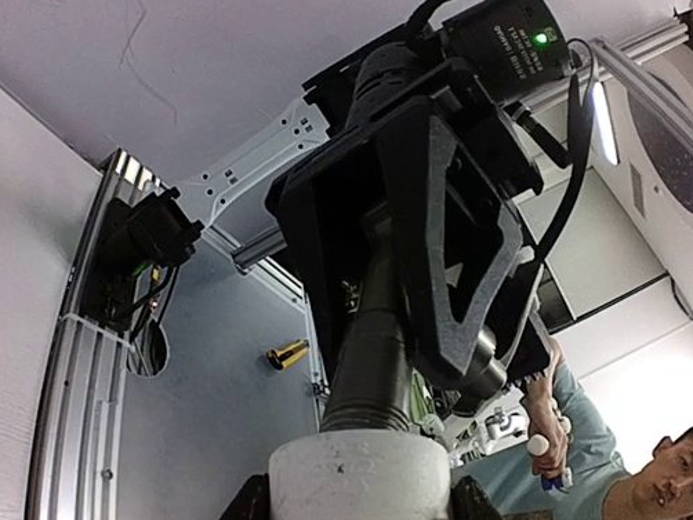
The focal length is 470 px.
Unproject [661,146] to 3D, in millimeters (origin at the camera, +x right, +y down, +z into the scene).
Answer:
(2230, -804, 2749)

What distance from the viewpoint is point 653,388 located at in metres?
3.669

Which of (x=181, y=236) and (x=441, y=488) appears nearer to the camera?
(x=441, y=488)

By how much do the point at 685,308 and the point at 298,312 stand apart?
453.7 cm

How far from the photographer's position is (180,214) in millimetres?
503

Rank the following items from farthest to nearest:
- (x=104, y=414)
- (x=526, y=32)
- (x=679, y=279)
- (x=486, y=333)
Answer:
(x=679, y=279) → (x=104, y=414) → (x=526, y=32) → (x=486, y=333)

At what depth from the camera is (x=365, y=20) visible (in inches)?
22.18

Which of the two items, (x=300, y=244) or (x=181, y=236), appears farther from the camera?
(x=181, y=236)

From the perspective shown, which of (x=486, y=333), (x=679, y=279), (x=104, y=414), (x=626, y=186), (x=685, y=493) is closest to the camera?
(x=486, y=333)

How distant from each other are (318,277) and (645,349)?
484.6cm

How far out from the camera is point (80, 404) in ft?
1.427

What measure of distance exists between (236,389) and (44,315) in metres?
0.321

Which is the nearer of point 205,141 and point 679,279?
point 205,141

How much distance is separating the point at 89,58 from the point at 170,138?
177 millimetres

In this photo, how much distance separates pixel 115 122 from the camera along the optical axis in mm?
615

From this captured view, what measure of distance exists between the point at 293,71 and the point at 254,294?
0.420m

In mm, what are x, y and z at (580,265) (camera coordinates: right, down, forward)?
(2601, 66, 4793)

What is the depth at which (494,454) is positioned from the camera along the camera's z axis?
3.359 feet

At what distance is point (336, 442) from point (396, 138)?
9.6 centimetres

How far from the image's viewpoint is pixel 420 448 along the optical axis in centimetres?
8.2

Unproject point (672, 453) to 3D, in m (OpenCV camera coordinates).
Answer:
(0.650, 0.392, 0.729)

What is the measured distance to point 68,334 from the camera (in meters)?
0.463

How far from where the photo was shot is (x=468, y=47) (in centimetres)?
23.0
